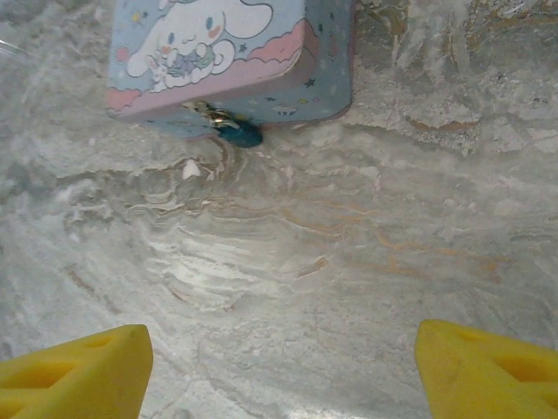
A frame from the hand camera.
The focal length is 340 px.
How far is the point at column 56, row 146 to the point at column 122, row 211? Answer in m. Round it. 0.19 m
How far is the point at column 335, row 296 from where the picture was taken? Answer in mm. 223 mm
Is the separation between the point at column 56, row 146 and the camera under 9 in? no
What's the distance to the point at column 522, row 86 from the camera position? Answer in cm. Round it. 18 cm
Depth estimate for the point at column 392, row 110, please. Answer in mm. 216 mm
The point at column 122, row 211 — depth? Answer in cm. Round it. 36 cm
